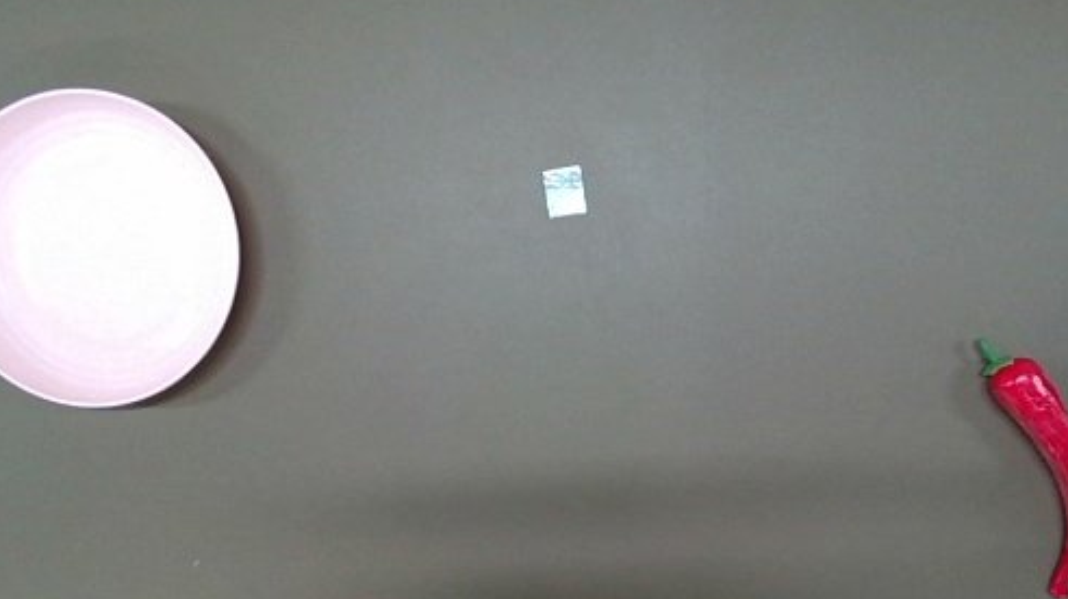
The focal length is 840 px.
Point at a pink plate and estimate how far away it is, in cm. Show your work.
Position in the image: (85, 231)
Edges: (85, 90), (85, 406)
Apparent size = 406 - 90 = 316 px
True size ≈ 19.7 cm
Distance from the camera = focal length · true size / apparent size = 840 · 19.7 / 316 = 52.4 cm
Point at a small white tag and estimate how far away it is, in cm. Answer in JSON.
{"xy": [563, 185], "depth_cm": 52.9}
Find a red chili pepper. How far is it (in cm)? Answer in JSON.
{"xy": [1021, 387], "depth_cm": 51.2}
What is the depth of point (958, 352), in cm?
53.0
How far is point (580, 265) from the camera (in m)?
0.535
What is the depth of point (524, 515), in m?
0.556
